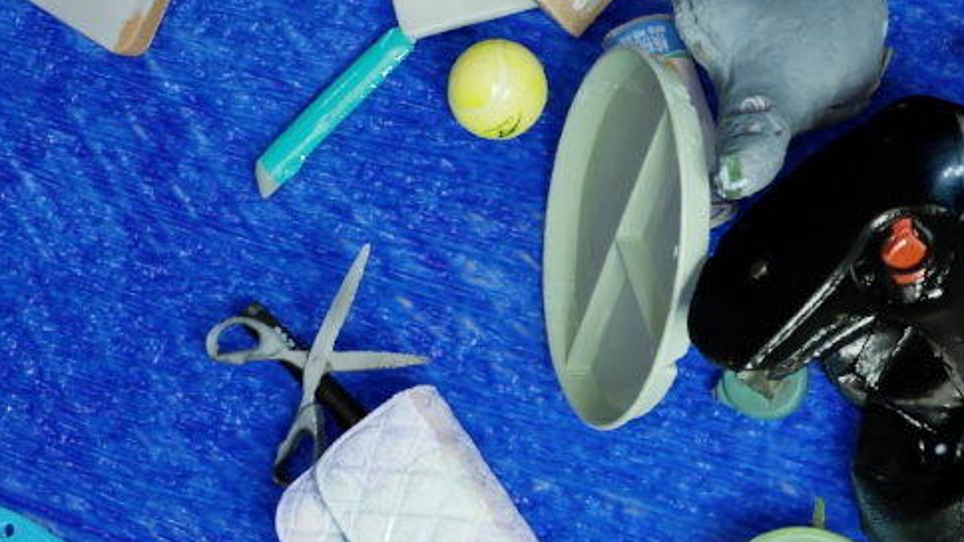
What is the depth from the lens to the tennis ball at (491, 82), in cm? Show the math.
Edge pixels: (497, 38), (497, 139)
True size parallel to the image plane ≈ 6.7 cm
Apparent size = 139 - 38 = 101 px
Focal length ≈ 1830 px
Depth = focal length * true size / apparent size = 1830 * 6.7 / 101 = 121.4 cm
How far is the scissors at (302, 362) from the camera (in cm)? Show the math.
Edge pixels: (204, 342), (371, 252)
True size parallel to the image plane ≈ 12.4 cm
Apparent size = sqrt((371 - 204)^2 + (342 - 252)^2) = 190 px
Depth = focal length * true size / apparent size = 1830 * 12.4 / 190 = 119.4 cm
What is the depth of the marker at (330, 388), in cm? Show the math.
Edge pixels: (254, 301), (353, 426)
True size parallel to the image plane ≈ 10.6 cm
Apparent size = sqrt((353 - 254)^2 + (426 - 301)^2) = 159 px
Depth = focal length * true size / apparent size = 1830 * 10.6 / 159 = 122.0 cm
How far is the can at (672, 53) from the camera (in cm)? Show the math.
Edge pixels: (629, 20), (742, 206)
True size parallel to the image plane ≈ 13.9 cm
Apparent size = sqrt((742 - 629)^2 + (206 - 20)^2) = 218 px
Depth = focal length * true size / apparent size = 1830 * 13.9 / 218 = 116.7 cm
